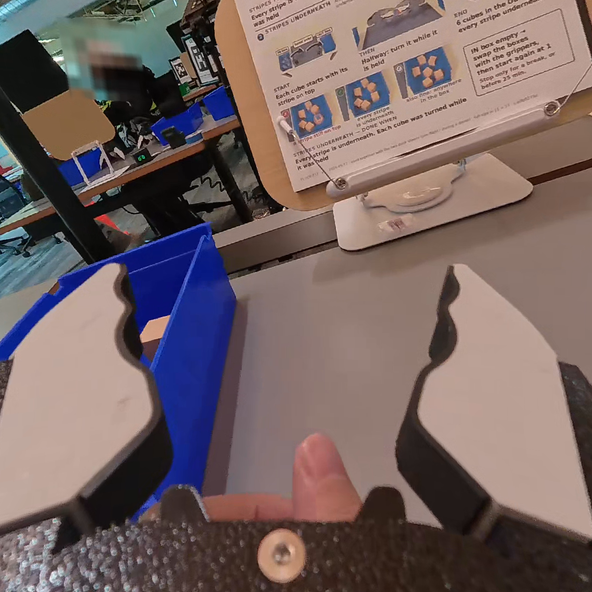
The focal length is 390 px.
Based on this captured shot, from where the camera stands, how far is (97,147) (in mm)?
1726

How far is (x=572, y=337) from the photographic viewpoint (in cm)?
28.1

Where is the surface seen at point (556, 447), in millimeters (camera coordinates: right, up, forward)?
(44, -26, 68)

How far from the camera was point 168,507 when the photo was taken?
5.7 centimetres

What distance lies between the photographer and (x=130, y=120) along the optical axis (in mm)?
2210

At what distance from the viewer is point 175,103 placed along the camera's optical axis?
2411 mm

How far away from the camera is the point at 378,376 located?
12.35 inches

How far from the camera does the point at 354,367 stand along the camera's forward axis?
33.0 cm

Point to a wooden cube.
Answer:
(154,330)

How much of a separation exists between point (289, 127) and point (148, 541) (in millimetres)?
381

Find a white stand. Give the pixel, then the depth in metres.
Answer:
(488, 199), 0.452 metres

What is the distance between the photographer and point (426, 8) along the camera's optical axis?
35.4 cm

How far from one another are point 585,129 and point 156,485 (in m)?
0.642

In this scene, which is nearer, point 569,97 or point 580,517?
point 580,517

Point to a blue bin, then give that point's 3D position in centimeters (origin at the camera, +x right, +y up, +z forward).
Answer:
(193, 328), at (-8.8, -2.7, 32.8)

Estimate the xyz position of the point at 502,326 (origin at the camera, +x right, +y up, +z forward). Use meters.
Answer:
(0.049, -0.007, 0.094)

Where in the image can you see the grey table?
(524, 303)

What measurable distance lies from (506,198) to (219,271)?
33.2cm

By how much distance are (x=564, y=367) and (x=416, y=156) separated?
31.5 centimetres
